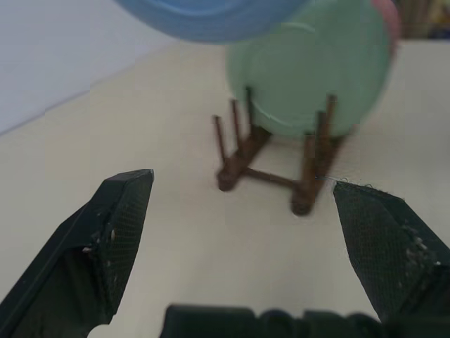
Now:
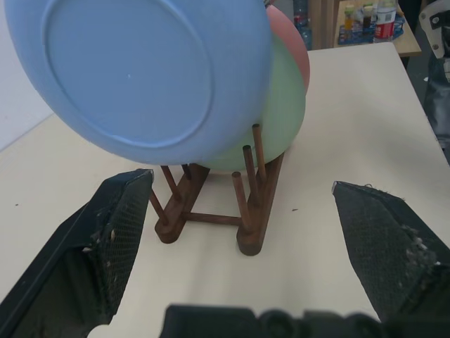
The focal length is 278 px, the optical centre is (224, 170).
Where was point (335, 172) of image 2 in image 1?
[399, 160]
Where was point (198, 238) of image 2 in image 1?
[253, 192]
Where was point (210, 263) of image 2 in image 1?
[261, 215]
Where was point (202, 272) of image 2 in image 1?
[253, 220]
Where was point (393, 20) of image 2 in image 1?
out of view
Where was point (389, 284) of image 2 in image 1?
on the gripper
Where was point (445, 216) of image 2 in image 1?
out of view
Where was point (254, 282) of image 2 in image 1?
[301, 239]
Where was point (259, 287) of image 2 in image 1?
[304, 244]
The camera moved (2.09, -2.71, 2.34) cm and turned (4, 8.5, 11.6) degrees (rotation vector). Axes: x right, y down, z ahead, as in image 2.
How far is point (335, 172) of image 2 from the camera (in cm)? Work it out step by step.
Same point in image 1: (399, 160)
Lens distortion: small
Corrected for the turn = (399, 160) rotated by (-4, -8.5, -11.6) degrees = (343, 151)
Shift in y = 151 − 172 = -21 px
Pixels from centre = 151 − 170 = -19 px
Depth = (focal length × move down − pixels from centre × move ahead) / shift = (278 × (-2.71) − (-19) × 2.34) / (-21) = (-753.38 − (-44.46)) / (-21) = -708.92 / (-21) = 33.8 cm
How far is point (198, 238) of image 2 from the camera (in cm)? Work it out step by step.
Same point in image 1: (253, 192)
Lens distortion: small
Corrected for the turn = (253, 192) rotated by (-4, -8.5, -11.6) degrees = (218, 209)
Shift in y = 209 − 238 = -29 px
Pixels from centre = 209 − 170 = 39 px
Depth = (focal length × move down − pixels from centre × move ahead) / shift = (278 × (-2.71) − 39 × 2.34) / (-29) = (-753.38 − 91.26) / (-29) = -844.64 / (-29) = 29.1 cm
